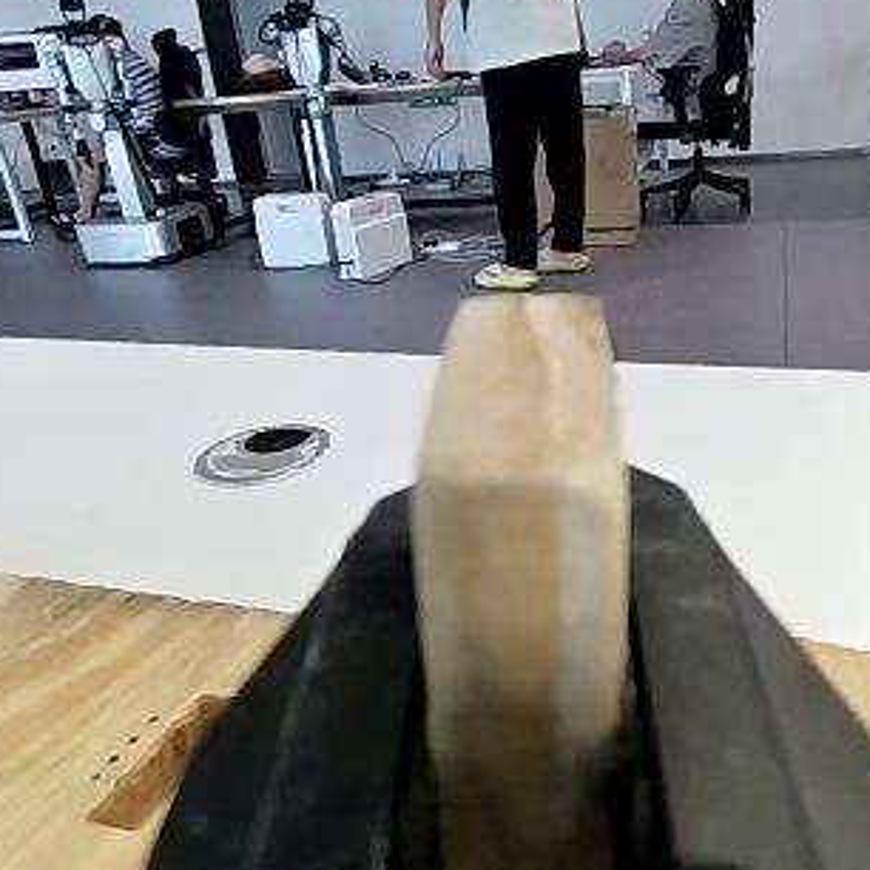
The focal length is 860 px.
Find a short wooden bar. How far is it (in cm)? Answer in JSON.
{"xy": [521, 493], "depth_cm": 5.7}
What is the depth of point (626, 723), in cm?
6.1
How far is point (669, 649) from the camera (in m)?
0.062
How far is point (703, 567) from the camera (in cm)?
7.0
